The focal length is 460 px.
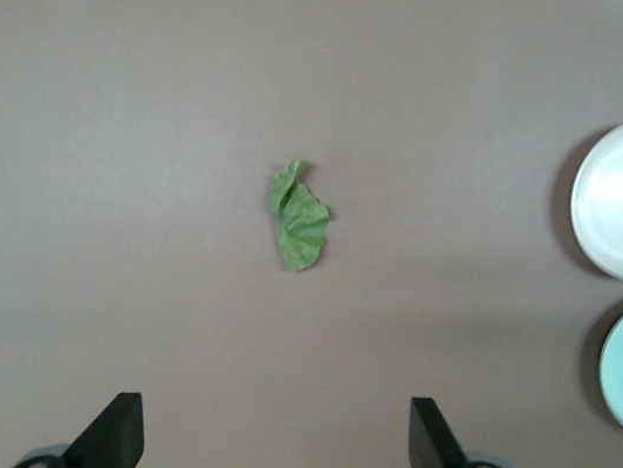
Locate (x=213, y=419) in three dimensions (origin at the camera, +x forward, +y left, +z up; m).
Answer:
(0.596, 0.131, -0.248)

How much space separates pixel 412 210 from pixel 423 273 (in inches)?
3.27

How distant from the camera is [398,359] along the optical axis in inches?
23.39

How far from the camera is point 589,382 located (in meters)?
0.598

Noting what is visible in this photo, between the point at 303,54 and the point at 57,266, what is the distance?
41.7cm

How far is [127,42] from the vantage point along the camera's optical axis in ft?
1.863

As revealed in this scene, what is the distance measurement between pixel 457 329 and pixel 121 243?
45.1 cm

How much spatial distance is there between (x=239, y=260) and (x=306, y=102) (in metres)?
0.217

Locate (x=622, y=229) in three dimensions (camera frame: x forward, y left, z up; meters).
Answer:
(0.579, -0.396, 0.006)

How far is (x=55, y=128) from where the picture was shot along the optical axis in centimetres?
57.3

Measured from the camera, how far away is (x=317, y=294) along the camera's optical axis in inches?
23.17

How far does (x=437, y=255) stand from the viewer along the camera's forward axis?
0.587m

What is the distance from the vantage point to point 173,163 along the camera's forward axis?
57.7 centimetres

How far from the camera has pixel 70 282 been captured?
584mm

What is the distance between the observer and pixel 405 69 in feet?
1.881

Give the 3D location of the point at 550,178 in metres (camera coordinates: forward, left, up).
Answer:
(0.582, -0.305, 0.070)

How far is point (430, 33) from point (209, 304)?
1.450 feet

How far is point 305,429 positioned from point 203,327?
0.633 ft
